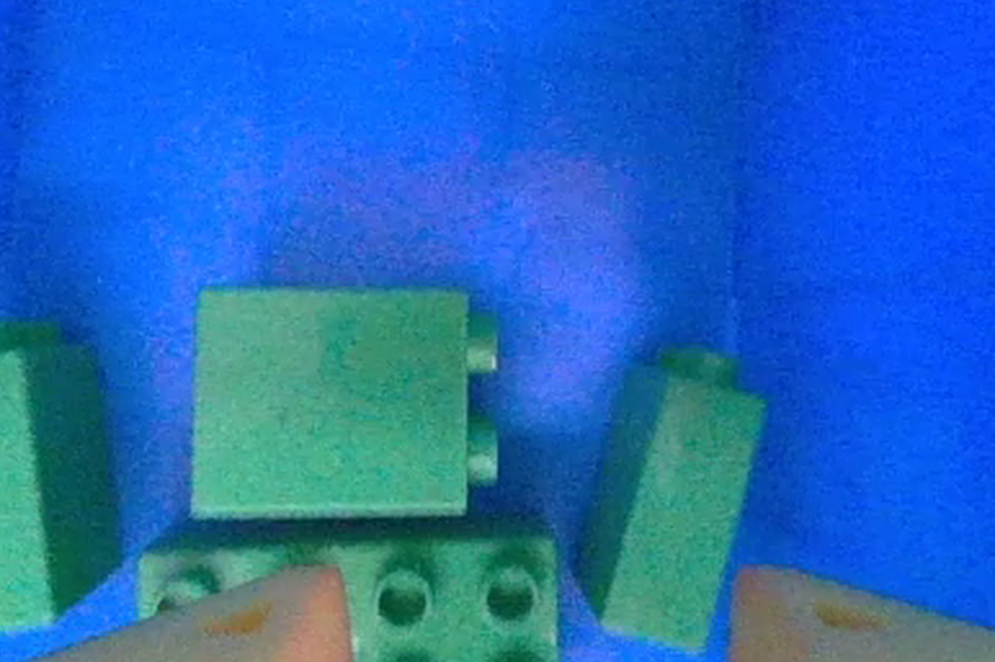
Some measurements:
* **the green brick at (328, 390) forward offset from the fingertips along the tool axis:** 2 in
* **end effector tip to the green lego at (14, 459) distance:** 3 in
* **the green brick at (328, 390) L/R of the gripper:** left
